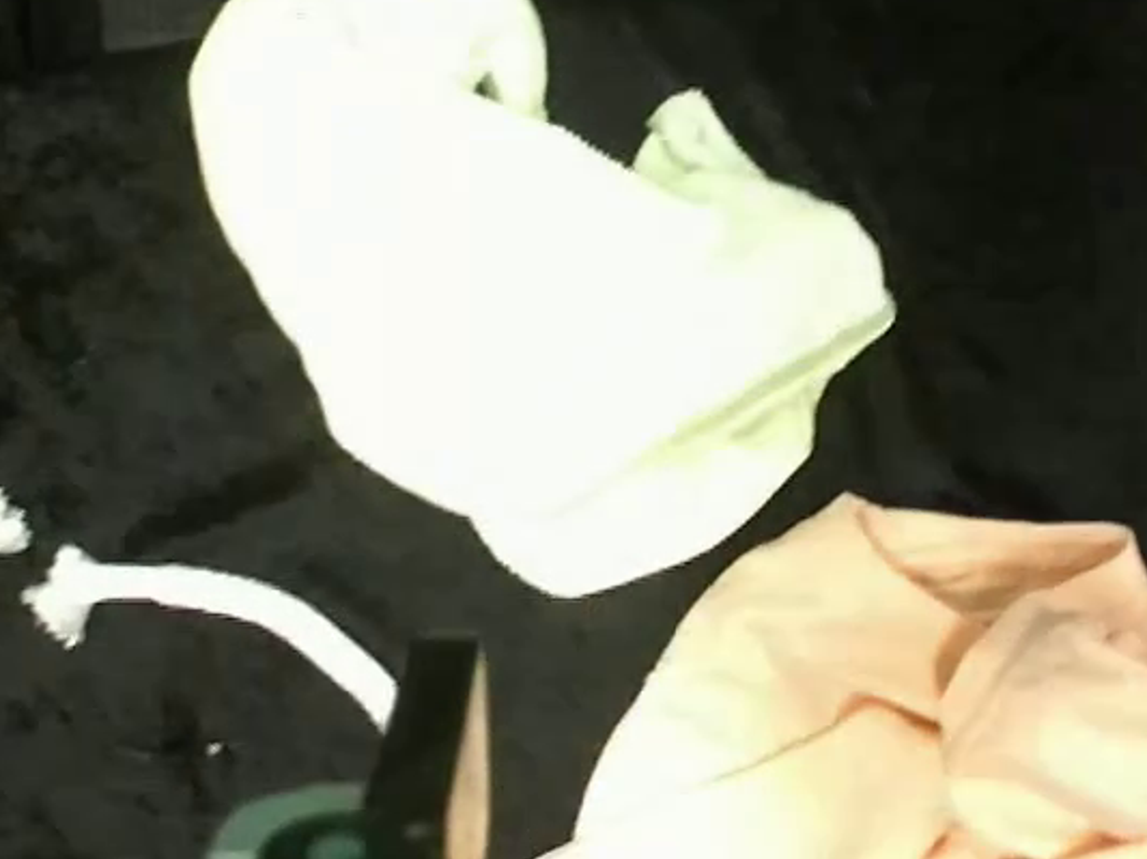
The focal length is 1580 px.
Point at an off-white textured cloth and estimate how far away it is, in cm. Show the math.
Location: (573, 319)
Edge pixels: (205, 41), (794, 468)
Size in pixels = sqrt((794 - 205)^2 + (468 - 41)^2) = 727 px
True size: about 23.9 cm
Depth = focal length * true size / size in pixels = 1580 * 23.9 / 727 = 51.9 cm
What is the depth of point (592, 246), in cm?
48.8
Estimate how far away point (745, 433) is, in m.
0.522
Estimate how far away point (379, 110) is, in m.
0.499
